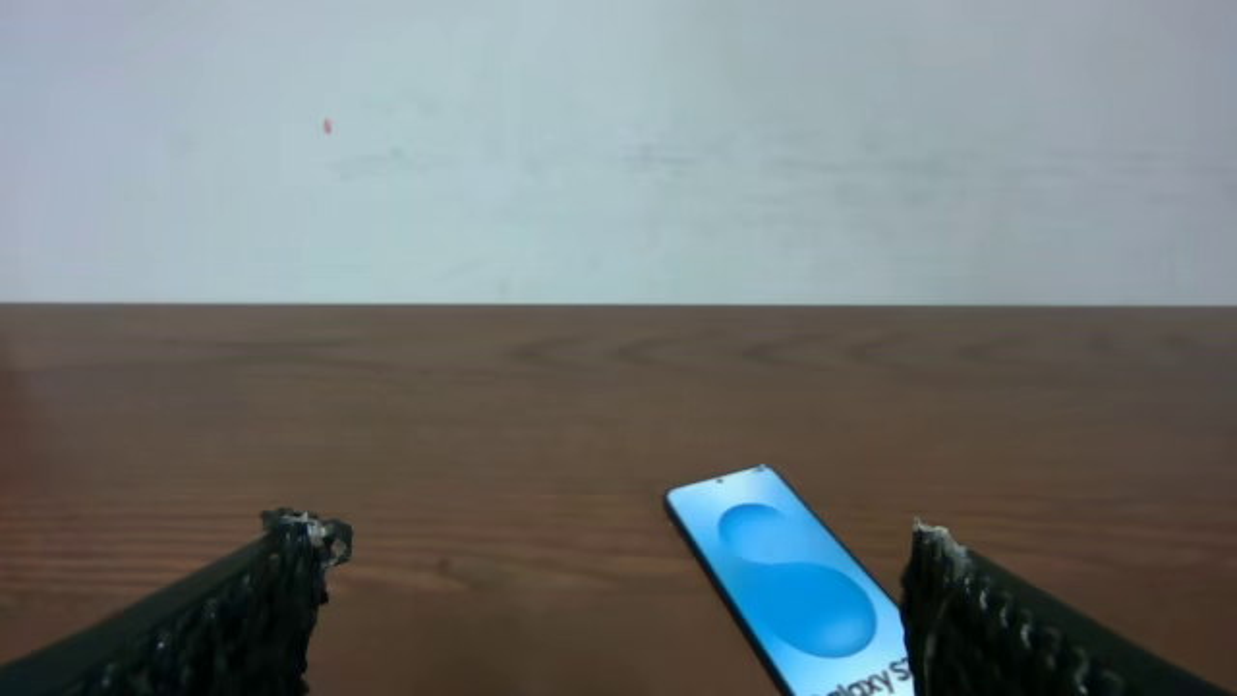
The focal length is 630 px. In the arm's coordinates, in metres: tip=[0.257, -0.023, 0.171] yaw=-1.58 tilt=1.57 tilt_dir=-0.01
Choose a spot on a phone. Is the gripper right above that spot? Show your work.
Phone: pixel (814, 609)
Spot straight below the gripper: below the picture
Offset right in the picture ≈ 0.097 m
Offset up in the picture ≈ 0.143 m
Picture right, in the arm's axes = (cos(yaw), sin(yaw)) = (cos(-1.58), sin(-1.58)) = (-0.009, -1.000)
Picture up, in the arm's axes = (-sin(yaw), cos(yaw)) = (1.000, -0.009)
Move = offset right × picture right + offset up × picture up = 0.097 × (-0.009, -1.000) + 0.143 × (1.000, -0.009) = (0.142, -0.098) m
New position = tip + move = (0.257, -0.023) + (0.142, -0.098) = (0.399, -0.121) m
Length of the move = √(0.142² + (-0.098)²) = 0.173 m
Lined up (within 0.02 m)? 0.173 ≥ 0.02, so no
